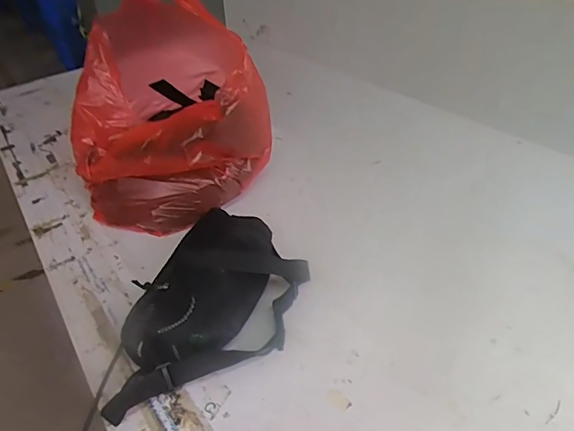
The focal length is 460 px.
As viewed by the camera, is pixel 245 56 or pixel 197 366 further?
pixel 245 56

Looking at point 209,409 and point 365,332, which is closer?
point 209,409

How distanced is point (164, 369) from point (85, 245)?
34.8cm

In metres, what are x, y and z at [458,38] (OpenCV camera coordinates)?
(0.447, -0.465, 1.248)

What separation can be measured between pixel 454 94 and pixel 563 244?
70.4 centimetres

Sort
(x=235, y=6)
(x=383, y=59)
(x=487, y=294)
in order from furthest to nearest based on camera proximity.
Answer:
1. (x=235, y=6)
2. (x=383, y=59)
3. (x=487, y=294)

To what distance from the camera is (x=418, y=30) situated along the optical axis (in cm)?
131.4

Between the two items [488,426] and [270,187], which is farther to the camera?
[270,187]

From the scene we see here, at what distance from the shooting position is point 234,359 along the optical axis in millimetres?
533

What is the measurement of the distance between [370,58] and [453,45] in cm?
25.2

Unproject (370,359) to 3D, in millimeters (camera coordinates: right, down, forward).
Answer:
(97, 168, 536)

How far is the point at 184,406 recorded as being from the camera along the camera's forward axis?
50.0 cm

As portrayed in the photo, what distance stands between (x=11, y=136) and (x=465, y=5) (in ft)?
4.008

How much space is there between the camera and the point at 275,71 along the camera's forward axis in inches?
62.95

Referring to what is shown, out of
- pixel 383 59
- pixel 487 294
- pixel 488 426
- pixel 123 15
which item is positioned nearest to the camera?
pixel 488 426

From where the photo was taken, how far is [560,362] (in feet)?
1.721

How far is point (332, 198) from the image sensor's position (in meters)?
0.807

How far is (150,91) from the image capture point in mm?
913

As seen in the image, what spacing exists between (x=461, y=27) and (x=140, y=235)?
0.998m

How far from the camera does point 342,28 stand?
4.717ft

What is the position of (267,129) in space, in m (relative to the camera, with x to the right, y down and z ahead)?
(-0.035, -0.147, 0.788)

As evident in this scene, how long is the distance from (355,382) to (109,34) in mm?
670

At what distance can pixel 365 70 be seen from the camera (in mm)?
1447
